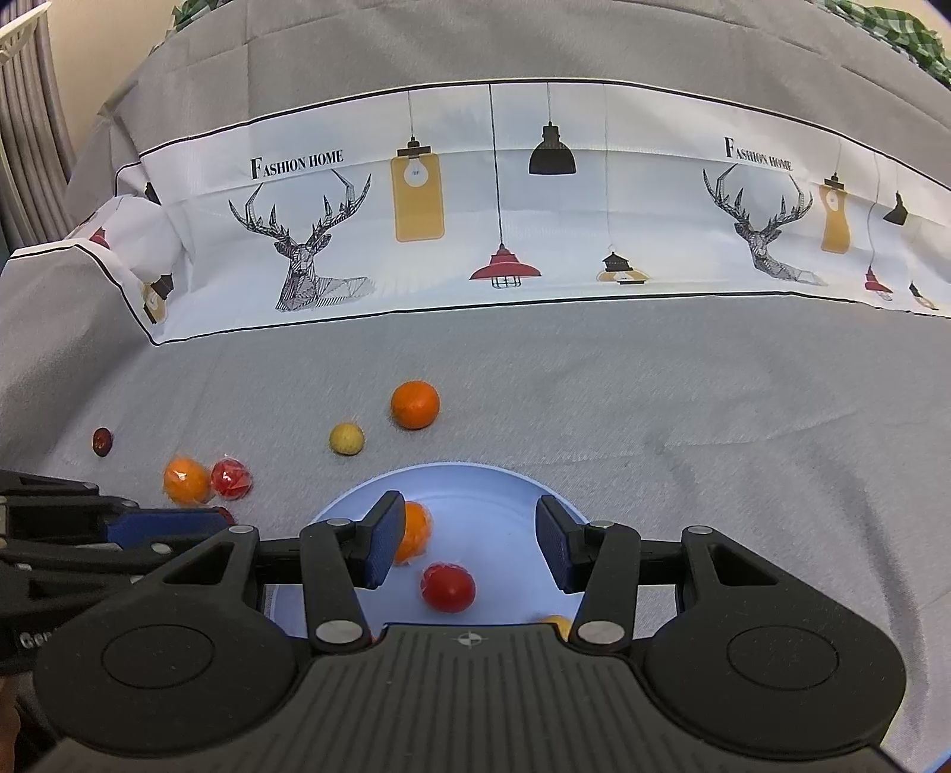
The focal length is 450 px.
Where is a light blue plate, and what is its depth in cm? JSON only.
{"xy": [483, 508], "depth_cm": 28.8}
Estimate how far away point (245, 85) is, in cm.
42.7
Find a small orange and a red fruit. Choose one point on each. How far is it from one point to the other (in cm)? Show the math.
Small orange: at (414, 404), depth ~ 34.4 cm
Red fruit: at (447, 586), depth ~ 23.0 cm
Difference in the image plane ~ 10.4 cm
Depth difference = 34.4 - 23.0 = 11.4 cm
Total distance = sqrt(difference in the image plane**2 + depth difference**2) = sqrt(10.4**2 + 11.4**2) = 15.4 cm
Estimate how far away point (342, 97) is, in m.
0.45
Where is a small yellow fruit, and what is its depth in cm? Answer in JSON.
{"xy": [345, 436], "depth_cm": 33.4}
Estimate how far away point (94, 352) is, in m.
0.36
